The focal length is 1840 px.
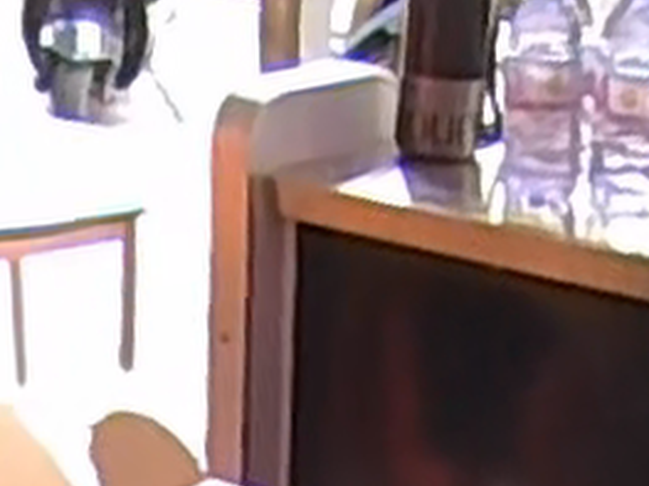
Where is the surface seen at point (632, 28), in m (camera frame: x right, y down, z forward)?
(0.225, -0.157, 1.338)

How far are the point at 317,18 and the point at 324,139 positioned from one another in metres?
1.283

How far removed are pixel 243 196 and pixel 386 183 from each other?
0.376 ft

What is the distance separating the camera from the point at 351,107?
151.9cm

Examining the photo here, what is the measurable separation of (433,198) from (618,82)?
22.0 cm

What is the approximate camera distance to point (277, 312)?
1.514 metres

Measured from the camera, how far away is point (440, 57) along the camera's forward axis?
1.495 meters

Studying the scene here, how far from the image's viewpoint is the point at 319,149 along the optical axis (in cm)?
150.2

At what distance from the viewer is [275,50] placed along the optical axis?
2904 millimetres

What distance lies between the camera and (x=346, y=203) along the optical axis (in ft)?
4.865

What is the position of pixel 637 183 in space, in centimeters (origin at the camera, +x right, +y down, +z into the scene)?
(23.4, -4.5, 137.0)

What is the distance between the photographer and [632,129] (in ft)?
4.439

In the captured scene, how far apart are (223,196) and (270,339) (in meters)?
0.125

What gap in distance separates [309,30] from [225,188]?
1.332 m

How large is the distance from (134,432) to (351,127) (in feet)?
1.711

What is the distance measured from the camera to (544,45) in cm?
138.1

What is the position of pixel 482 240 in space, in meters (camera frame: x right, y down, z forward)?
(0.118, -0.002, 1.383)

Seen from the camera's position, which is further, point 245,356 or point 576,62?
point 245,356

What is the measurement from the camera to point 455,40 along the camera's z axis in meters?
1.500
